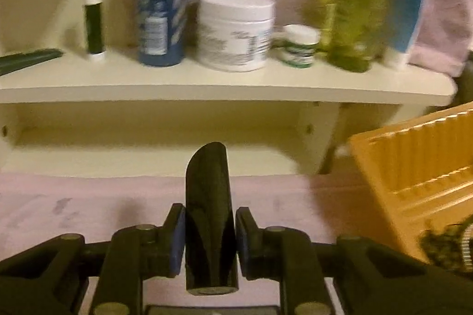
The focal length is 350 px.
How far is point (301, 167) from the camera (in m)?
0.334
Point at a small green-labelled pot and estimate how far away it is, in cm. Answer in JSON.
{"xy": [297, 46], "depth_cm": 28.5}
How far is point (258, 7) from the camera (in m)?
0.250
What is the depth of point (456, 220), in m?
0.248
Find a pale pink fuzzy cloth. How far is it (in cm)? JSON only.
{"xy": [60, 207], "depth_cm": 25.5}
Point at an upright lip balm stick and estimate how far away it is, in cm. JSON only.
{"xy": [94, 18], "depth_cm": 25.9}
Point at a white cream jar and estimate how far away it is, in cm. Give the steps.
Position in the image: (235, 30)
Endpoints: (197, 29), (271, 33)
Size in the image = √((271 - 197)² + (33 - 29)²) = 74 px
Physical size ≈ 5.9 cm
Distance = focal length × physical size / size in the image = 350 × 5.9 / 74 = 27.9 cm
